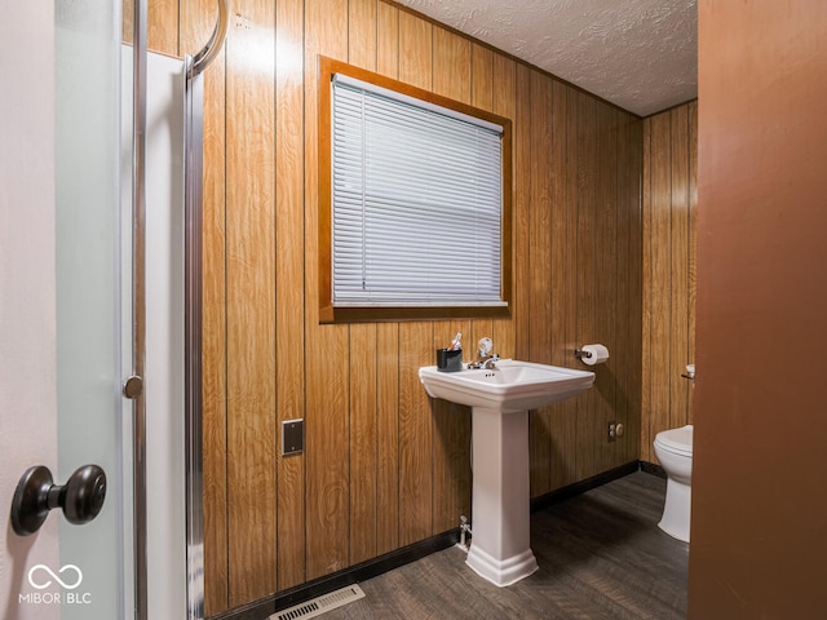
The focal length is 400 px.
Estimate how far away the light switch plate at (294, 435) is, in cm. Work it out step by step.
Edges: (292, 419), (292, 455)
Actual size: about 14.8 cm
Size in the image = 455 - 419 = 36 px
Depth = focal length * actual size / size in the image = 400 * 14.8 / 36 = 164.4 cm
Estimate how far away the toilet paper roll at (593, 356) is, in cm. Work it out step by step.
Edges: (581, 357), (609, 357)
Actual size: about 17.5 cm
Size in the image = 609 - 581 = 28 px
Depth = focal length * actual size / size in the image = 400 * 17.5 / 28 = 250.0 cm
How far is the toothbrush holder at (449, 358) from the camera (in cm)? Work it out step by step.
Edges: (436, 360), (462, 360)
Actual size: about 12.4 cm
Size in the image = 462 - 436 = 26 px
Depth = focal length * actual size / size in the image = 400 * 12.4 / 26 = 190.8 cm
